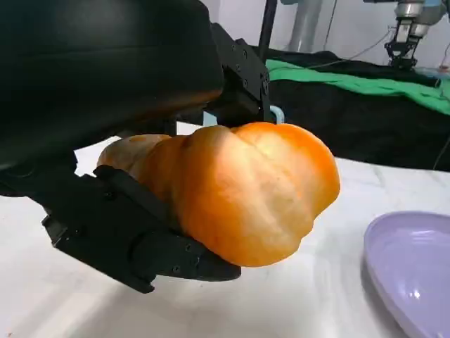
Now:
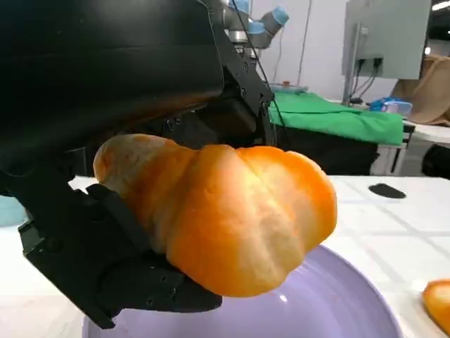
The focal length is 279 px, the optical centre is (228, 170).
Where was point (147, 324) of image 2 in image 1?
[406, 294]
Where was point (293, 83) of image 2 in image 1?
[449, 68]
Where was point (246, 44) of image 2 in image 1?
[415, 20]
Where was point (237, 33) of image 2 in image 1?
[408, 6]
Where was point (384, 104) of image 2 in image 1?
out of view
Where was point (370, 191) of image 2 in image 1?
out of view
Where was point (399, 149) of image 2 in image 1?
out of view
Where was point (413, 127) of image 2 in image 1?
out of view
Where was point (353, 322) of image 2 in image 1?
out of view
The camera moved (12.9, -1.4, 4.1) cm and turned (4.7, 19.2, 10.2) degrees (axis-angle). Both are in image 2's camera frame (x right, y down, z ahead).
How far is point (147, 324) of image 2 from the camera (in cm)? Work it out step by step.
Same point in image 1: (406, 294)
Lens distortion: small
Without the rotation = (406, 294) rotated by (-4.7, -19.2, -10.2) degrees = (316, 279)
Disparity in x = 316 - 147 = 169 px
Pixels from centre = 316 - 228 = 88 px
Depth = (focal length × move right - pixels from centre × move ahead) / disparity = (279 × 12.9 - 88 × 4.1) / 169 = (3599.1 - 360.8) / 169 = 3238.3 / 169 = 19.2 cm
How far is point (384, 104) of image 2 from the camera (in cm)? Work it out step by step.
Same point in image 1: out of view, so can't triangulate
Depth ≈ 100.7 cm
